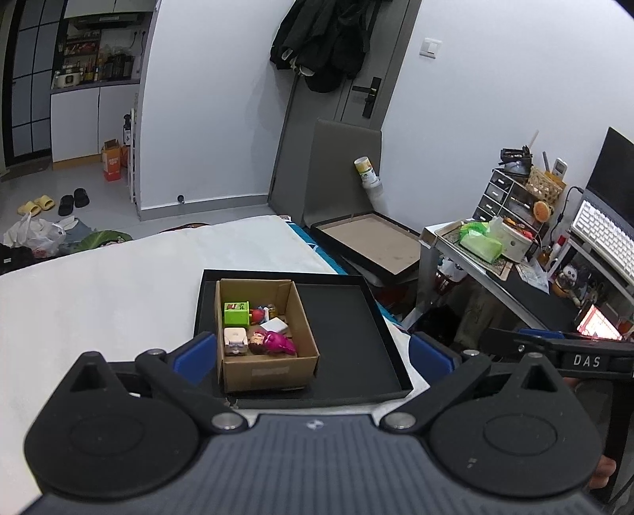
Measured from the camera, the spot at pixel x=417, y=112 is 107.3 centimeters away.
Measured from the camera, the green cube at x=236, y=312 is 55.1 centimeters away.
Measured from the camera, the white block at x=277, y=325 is 58.4 centimeters away.
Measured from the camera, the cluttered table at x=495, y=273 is 57.0 centimeters away.
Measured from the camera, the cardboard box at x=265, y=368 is 43.5 centimeters away.
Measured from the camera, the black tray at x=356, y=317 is 70.8 centimeters away.
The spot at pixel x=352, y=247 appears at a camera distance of 101.0 centimeters.
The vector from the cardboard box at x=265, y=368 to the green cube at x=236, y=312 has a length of 15.4 centimeters.
